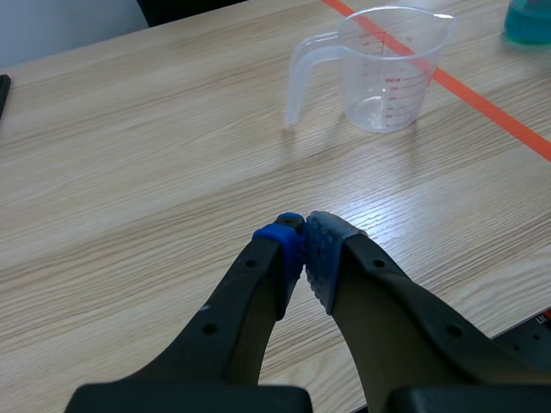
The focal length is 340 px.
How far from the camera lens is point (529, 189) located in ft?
0.893

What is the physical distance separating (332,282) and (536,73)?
0.413m

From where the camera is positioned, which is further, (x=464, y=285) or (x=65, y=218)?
(x=65, y=218)

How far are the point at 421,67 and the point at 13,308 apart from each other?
36.6 cm

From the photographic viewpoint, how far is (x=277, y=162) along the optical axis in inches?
12.70

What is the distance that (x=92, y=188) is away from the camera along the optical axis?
32.8 centimetres

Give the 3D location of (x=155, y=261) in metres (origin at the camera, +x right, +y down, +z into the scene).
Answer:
(-0.098, 0.038, 0.269)

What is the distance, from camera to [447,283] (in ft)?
0.763

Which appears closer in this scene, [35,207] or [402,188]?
[402,188]

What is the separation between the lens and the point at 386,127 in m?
0.320

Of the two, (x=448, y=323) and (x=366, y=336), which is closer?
(x=448, y=323)

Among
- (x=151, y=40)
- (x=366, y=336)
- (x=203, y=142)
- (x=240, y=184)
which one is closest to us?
(x=366, y=336)

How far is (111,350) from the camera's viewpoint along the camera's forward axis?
22.9 cm

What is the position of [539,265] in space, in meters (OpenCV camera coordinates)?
(0.182, 0.036, 0.233)

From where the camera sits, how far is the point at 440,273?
0.238 m

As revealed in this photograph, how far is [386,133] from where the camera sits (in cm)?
33.0

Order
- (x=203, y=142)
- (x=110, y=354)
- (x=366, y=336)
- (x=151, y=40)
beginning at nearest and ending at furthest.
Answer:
1. (x=366, y=336)
2. (x=110, y=354)
3. (x=203, y=142)
4. (x=151, y=40)

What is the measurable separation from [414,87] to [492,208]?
11.6 centimetres

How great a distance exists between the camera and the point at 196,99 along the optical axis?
40.2cm

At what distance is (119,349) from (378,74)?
28.2 cm

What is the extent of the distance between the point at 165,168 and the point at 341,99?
202 mm

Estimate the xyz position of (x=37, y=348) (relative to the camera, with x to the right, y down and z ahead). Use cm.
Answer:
(-16.9, 9.5, 23.5)

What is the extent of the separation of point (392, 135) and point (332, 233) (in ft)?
0.865
